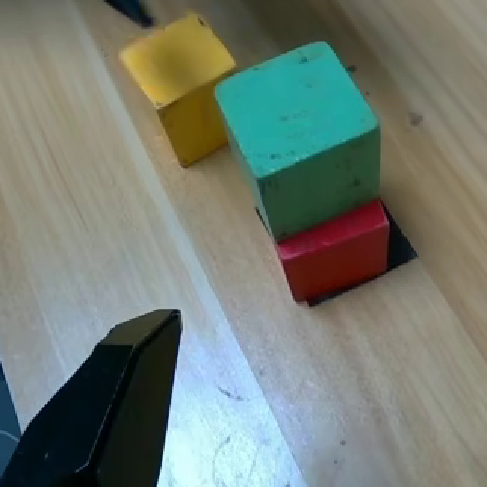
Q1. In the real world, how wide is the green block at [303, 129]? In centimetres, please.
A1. Roughly 4 cm.

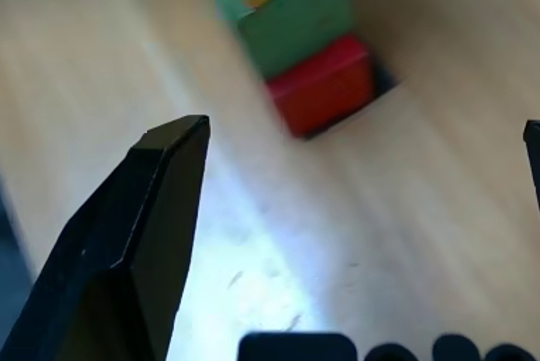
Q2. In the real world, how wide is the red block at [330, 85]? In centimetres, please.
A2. Roughly 4 cm.

